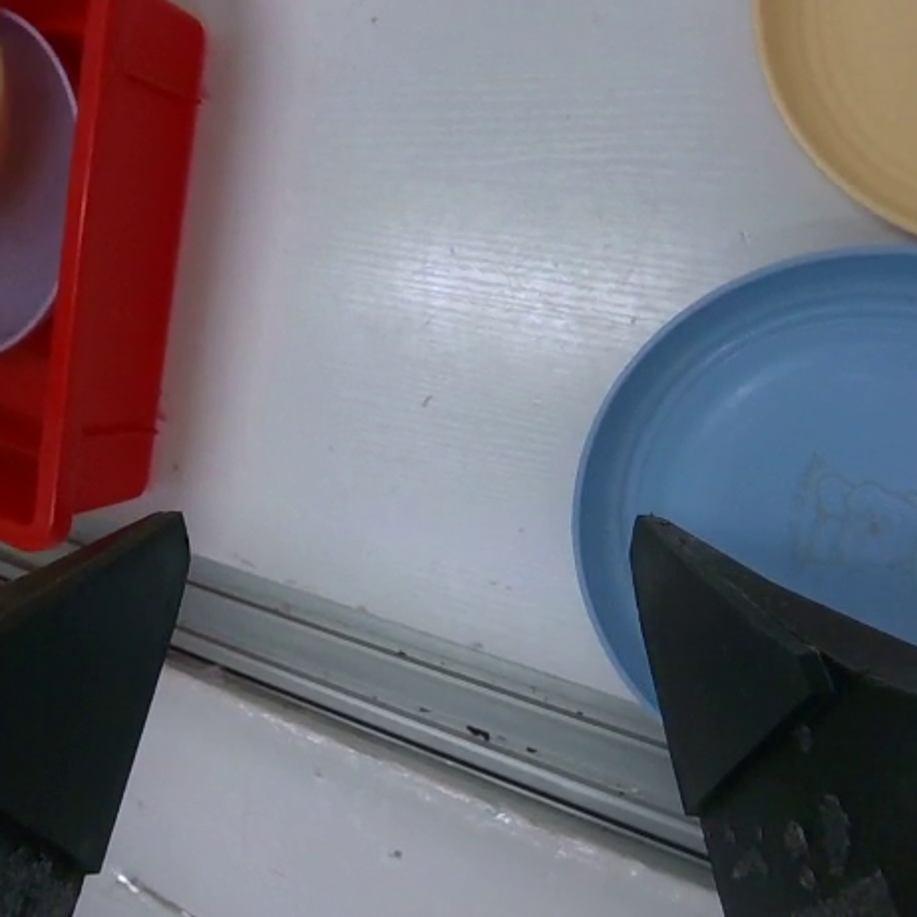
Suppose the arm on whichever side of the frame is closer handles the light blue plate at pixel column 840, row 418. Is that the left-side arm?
No.
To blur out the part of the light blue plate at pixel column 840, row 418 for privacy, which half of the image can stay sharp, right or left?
Left.
